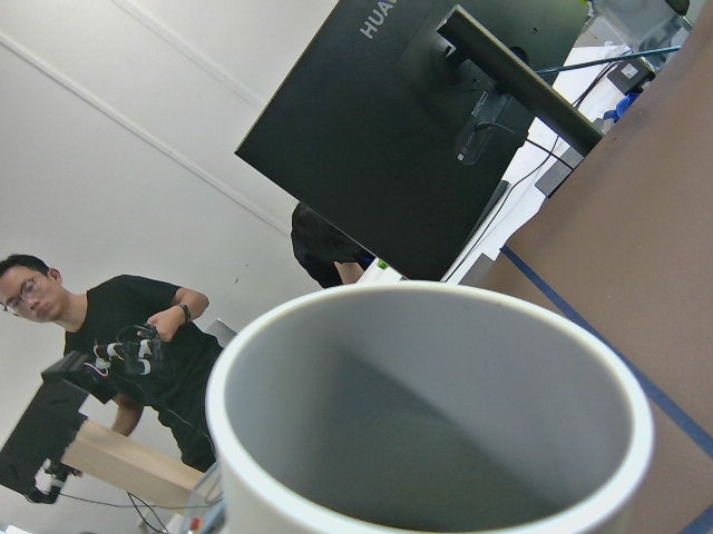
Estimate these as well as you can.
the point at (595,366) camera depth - 12.0 centimetres
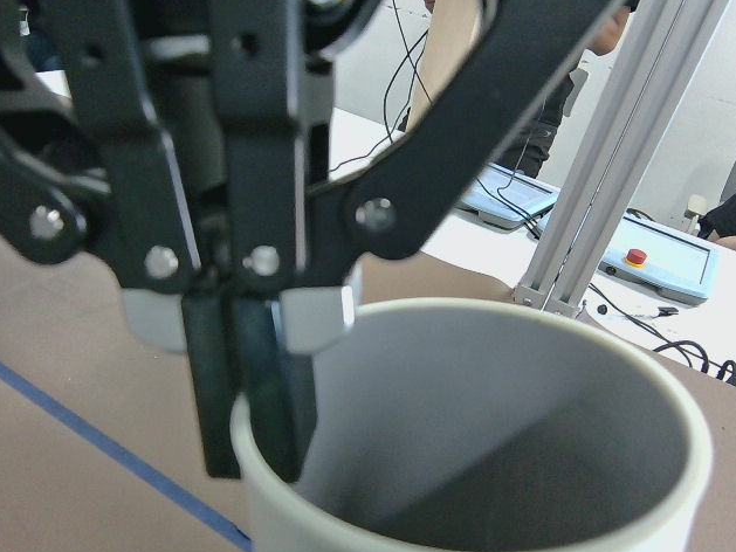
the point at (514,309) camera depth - 14.3 centimetres
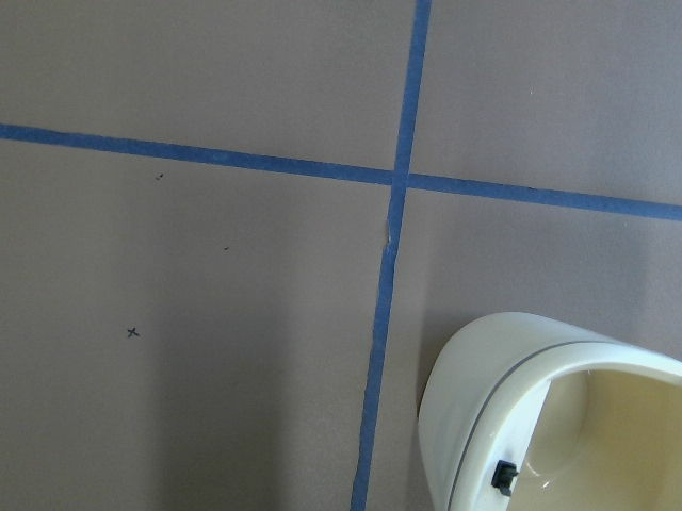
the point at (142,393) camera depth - 33.7 centimetres
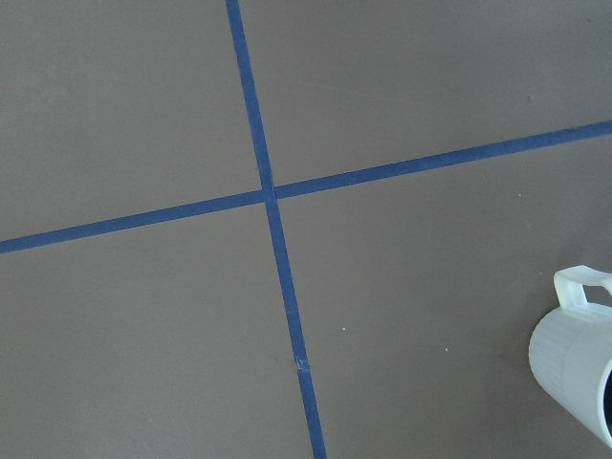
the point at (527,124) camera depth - 33.4 centimetres
